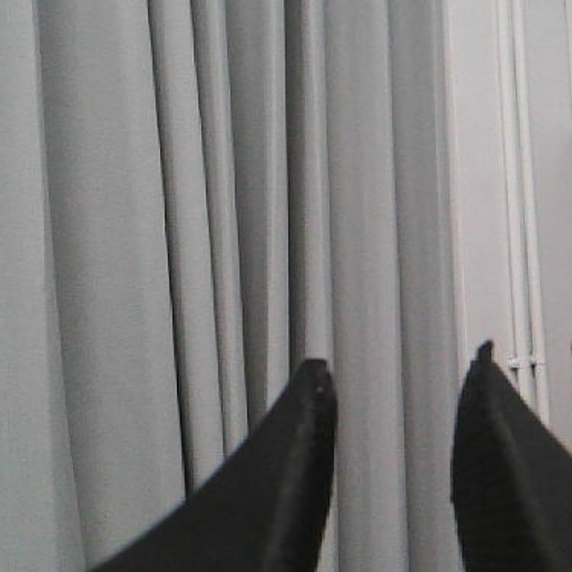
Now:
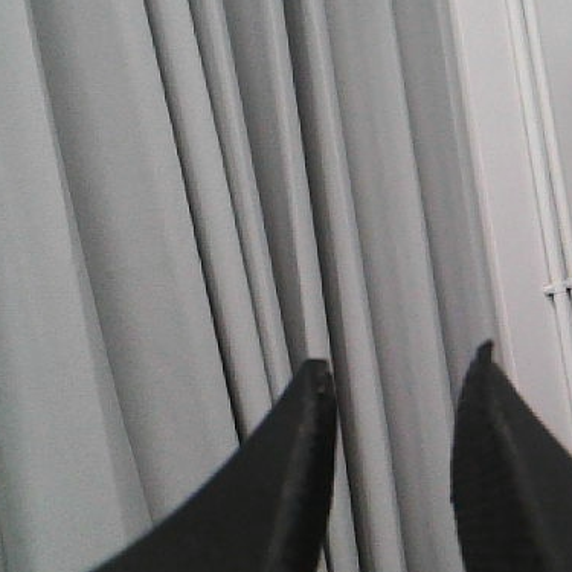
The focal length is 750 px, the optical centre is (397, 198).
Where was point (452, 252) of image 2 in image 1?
[422, 313]
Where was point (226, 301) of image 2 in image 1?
[191, 337]
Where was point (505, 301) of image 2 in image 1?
hidden
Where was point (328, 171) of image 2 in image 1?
[310, 219]
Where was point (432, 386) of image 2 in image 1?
[387, 448]
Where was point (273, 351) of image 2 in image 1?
[232, 394]
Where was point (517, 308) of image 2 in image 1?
hidden
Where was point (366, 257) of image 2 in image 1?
[337, 308]
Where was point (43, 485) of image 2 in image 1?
out of view
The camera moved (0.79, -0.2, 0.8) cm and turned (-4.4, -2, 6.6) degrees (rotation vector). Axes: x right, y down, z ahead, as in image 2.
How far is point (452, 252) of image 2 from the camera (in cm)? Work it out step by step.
In image 1: (422, 313)
Lens distortion: small
With the camera's turn undone = (422, 313) rotated by (4.4, 2, -6.6) degrees = (458, 250)
Shift in x = 458 − 452 = 6 px, too small to triangulate
Estimated depth ≈ 100.1 cm
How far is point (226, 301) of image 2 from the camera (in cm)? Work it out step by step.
In image 1: (191, 337)
Lens distortion: small
With the camera's turn undone = (191, 337) rotated by (4.4, 2, -6.6) degrees = (235, 298)
Shift in x = 235 − 226 = 9 px, too small to triangulate
Estimated depth ≈ 75.6 cm
